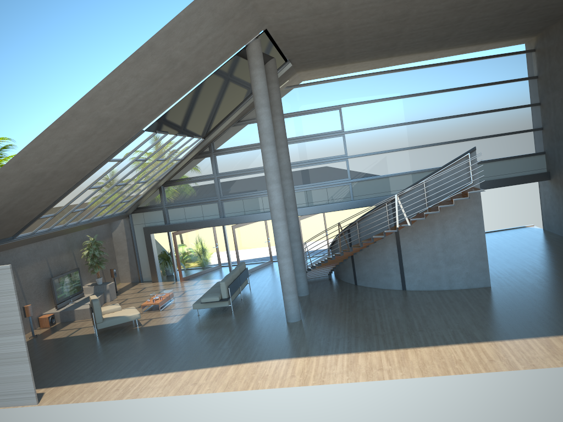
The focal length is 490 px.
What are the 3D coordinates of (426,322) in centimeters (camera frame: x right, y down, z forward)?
(319, 246, 1071)

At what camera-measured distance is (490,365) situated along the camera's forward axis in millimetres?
8280

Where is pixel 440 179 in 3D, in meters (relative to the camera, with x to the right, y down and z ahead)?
(4.09, -0.80, 12.58)

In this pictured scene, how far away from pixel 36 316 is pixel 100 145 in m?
7.13

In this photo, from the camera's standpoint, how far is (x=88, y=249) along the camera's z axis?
17457mm

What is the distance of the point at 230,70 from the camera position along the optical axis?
1230 centimetres

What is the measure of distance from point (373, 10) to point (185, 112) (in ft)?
17.6

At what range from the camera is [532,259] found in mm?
14767

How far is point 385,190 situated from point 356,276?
4.49 metres

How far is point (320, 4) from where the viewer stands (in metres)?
10.4

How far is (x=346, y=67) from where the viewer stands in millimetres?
17965

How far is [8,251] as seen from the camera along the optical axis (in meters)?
14.4

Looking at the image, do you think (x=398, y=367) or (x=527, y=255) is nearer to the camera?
(x=398, y=367)

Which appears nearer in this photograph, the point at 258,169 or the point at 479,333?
the point at 479,333

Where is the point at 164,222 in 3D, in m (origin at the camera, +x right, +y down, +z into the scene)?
(-4.67, 0.45, 19.50)

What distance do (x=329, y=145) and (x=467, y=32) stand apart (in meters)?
5.78

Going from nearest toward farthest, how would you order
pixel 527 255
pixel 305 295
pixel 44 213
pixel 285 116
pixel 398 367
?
pixel 398 367 < pixel 44 213 < pixel 305 295 < pixel 527 255 < pixel 285 116

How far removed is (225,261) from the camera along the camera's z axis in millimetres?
21880

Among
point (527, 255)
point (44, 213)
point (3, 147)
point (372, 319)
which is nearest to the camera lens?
point (372, 319)

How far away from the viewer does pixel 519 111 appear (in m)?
17.7

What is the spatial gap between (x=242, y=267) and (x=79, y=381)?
21.0 ft

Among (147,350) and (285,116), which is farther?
(285,116)

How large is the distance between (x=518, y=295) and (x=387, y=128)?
8.06 metres
